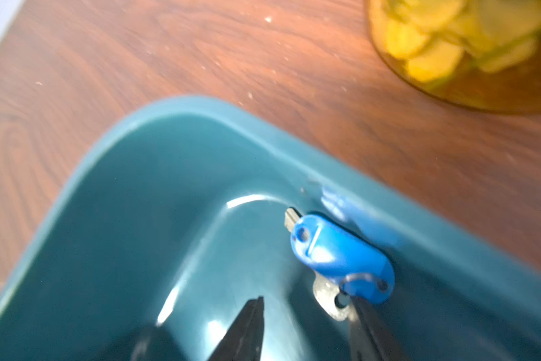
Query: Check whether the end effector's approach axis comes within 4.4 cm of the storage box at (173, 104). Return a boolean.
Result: False
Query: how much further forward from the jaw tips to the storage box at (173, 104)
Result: 0.6 in.
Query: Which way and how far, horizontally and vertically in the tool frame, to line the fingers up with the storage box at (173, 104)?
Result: Left 1.6 in; up 3.0 in.
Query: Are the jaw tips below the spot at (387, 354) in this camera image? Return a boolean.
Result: False.
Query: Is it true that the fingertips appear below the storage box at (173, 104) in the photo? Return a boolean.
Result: True.
